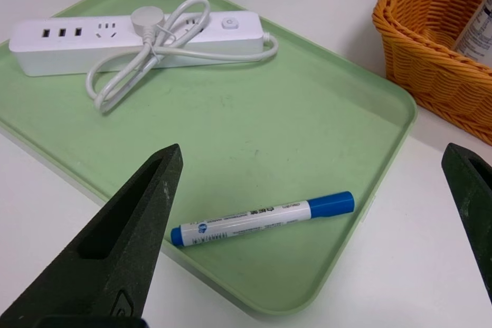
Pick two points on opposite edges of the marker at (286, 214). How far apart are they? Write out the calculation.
Real span ~ 14.4 cm
Endpoints: (171, 238), (354, 201)
Span in the image = sqrt((354 - 171)**2 + (238 - 201)**2) = 187 px
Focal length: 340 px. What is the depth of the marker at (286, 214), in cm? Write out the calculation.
Depth = focal length * real span / span in the image = 340 * 14.4 / 187 = 26.2 cm
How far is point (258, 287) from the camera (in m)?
0.25
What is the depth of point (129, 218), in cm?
8.5
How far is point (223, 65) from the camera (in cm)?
36.8
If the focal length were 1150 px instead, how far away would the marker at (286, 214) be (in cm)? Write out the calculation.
Depth = focal length * real span / span in the image = 1150 * 14.4 / 187 = 88.6 cm
